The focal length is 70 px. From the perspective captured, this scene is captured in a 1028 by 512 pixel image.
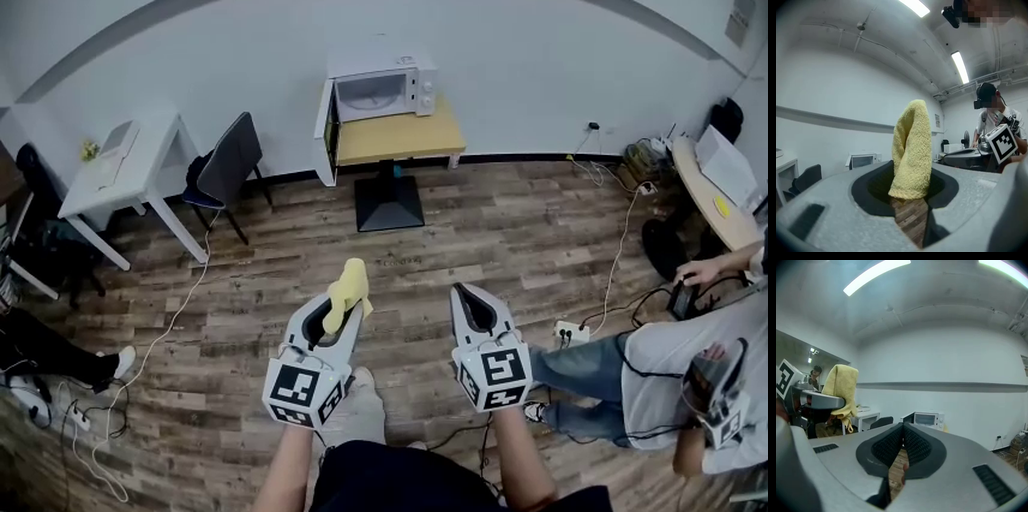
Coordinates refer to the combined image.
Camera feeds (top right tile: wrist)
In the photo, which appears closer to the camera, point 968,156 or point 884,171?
point 884,171

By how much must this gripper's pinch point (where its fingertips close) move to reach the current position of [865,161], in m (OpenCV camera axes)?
(-0.595, 0.521, 0.959)

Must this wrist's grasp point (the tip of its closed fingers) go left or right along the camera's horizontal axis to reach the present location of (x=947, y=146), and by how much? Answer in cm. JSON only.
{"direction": "right", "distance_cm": 131.8}

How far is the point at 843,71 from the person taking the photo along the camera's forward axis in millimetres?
987

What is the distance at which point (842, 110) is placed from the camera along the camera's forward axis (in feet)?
3.214

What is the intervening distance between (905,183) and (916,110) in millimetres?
90

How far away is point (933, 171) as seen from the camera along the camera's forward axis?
0.075 metres

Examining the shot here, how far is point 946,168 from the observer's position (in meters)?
0.072

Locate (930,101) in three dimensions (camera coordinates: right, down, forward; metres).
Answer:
(1.157, -0.983, 2.844)

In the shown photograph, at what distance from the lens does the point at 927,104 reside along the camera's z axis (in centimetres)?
264.4

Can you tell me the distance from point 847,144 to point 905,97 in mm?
1697

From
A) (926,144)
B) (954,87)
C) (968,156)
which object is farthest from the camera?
(954,87)

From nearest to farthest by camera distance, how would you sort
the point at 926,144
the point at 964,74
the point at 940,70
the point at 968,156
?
the point at 926,144, the point at 968,156, the point at 964,74, the point at 940,70

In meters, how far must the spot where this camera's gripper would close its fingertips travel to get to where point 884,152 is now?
1.520

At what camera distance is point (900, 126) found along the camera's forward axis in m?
0.102

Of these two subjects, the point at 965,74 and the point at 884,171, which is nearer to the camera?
the point at 884,171

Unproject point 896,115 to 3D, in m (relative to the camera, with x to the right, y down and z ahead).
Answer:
(-0.116, -0.226, 1.650)

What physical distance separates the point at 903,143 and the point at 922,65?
8.653 feet

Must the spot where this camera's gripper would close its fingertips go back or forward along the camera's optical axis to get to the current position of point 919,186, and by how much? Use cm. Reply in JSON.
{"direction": "back", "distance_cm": 4.2}

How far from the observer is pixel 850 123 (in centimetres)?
116.1

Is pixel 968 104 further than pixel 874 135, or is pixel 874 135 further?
pixel 968 104

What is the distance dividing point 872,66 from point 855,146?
1.770 meters

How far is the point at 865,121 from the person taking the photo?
120.3cm

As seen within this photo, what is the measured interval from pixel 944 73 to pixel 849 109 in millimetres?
2910

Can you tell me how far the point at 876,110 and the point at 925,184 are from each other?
1433 millimetres

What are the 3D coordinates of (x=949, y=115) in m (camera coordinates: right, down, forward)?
(2.348, -0.498, 3.269)

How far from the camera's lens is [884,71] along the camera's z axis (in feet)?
5.251
